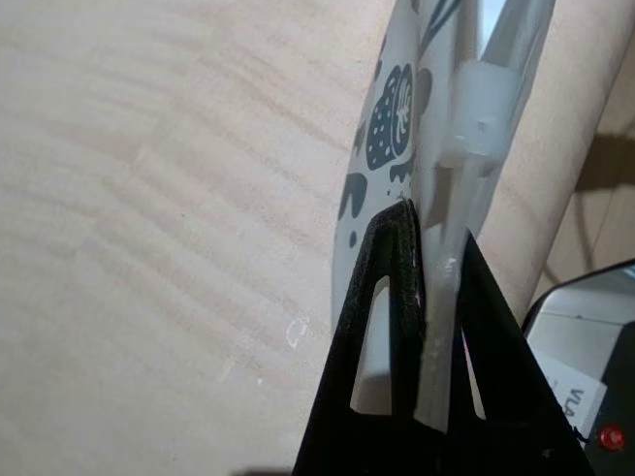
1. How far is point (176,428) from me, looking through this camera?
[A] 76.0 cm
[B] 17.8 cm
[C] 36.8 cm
B
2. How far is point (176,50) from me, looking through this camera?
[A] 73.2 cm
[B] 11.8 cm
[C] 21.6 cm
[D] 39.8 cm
C
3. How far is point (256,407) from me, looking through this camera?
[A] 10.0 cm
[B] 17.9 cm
B
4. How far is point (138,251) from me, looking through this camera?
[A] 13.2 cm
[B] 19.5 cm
B
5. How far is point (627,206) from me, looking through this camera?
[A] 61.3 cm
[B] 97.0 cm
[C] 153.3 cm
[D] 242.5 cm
B
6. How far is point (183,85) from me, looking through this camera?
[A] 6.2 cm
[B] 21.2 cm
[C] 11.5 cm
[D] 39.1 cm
B
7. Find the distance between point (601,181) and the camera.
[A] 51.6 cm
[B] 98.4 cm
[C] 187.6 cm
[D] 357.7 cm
B
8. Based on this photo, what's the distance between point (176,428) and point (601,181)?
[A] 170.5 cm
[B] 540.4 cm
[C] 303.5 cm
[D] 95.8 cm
D
